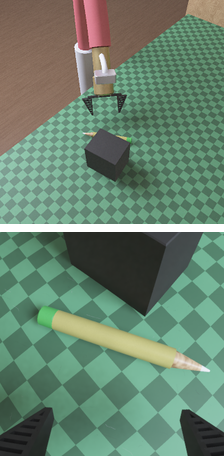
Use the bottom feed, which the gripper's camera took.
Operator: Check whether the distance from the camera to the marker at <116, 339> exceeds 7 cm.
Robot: yes
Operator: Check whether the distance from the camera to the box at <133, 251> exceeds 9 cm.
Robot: yes
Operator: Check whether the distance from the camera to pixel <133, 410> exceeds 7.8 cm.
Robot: yes
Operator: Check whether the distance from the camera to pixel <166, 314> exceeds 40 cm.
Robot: no
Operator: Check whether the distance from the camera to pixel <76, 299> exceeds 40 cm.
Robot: no
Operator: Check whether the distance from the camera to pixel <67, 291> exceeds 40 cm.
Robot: no
